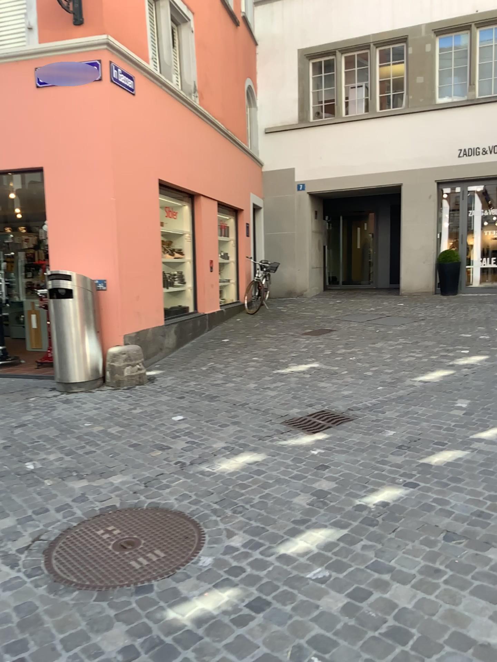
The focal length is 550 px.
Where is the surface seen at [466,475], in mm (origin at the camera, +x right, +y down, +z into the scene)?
(1255, 852, 3197)

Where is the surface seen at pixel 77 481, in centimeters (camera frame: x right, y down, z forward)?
(-107, 95, 344)

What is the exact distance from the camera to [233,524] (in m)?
2.77

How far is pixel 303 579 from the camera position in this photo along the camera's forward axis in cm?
227

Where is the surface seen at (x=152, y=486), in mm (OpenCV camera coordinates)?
(-583, 947, 3318)

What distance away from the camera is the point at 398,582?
2215mm

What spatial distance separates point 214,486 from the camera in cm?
326

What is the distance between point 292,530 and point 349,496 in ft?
1.58

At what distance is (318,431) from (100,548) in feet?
6.44

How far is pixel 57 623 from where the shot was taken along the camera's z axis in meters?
2.10

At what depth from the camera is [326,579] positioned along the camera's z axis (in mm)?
2258

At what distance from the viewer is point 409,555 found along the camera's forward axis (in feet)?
7.86

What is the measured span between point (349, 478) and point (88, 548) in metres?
1.51

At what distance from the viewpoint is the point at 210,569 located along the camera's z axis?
2400mm

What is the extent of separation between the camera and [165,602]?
219 cm
